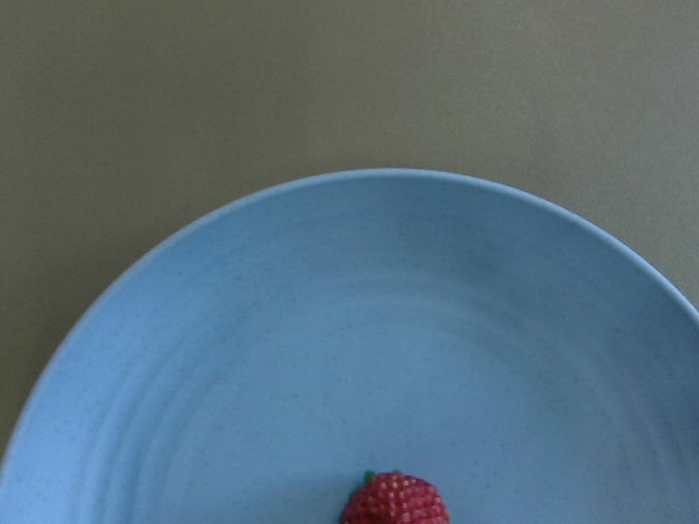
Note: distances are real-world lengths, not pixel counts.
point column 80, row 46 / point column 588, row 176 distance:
19.3 cm
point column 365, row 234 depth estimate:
17.3 cm
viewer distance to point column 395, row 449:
17.4 cm
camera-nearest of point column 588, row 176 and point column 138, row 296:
point column 138, row 296
